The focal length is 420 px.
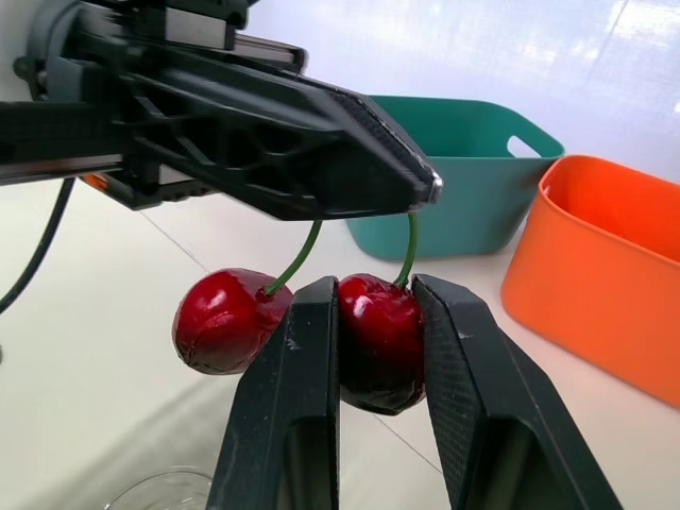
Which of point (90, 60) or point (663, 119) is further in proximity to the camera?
point (663, 119)

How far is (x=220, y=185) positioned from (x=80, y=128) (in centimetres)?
3.4

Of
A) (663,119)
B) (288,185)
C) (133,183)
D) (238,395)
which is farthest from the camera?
(663,119)

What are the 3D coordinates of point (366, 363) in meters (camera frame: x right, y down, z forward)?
(0.005, 0.022, 0.085)

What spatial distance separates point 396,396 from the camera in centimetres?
8.7

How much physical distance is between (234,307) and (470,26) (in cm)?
73.9

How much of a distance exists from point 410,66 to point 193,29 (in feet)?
2.44

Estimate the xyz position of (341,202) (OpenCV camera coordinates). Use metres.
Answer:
(0.000, -0.011, 0.083)

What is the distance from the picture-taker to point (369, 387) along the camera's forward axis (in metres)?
0.09

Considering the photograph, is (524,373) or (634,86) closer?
(524,373)

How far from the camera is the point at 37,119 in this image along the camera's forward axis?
3.37 inches

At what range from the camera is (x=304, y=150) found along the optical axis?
0.254 ft

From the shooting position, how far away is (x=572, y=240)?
0.38 meters

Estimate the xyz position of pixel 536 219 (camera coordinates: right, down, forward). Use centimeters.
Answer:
(19.3, -3.7, 40.6)

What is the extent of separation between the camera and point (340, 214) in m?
0.09

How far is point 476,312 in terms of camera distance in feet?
0.24

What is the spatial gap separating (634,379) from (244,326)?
45.2 cm

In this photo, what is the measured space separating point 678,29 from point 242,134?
68.5cm

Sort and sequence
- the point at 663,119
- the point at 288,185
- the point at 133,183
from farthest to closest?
the point at 663,119 → the point at 133,183 → the point at 288,185

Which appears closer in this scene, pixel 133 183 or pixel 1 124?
pixel 1 124

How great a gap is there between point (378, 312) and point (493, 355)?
0.03 metres

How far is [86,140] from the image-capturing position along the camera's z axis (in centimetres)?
9.2

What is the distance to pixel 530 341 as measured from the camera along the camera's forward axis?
17.36 inches
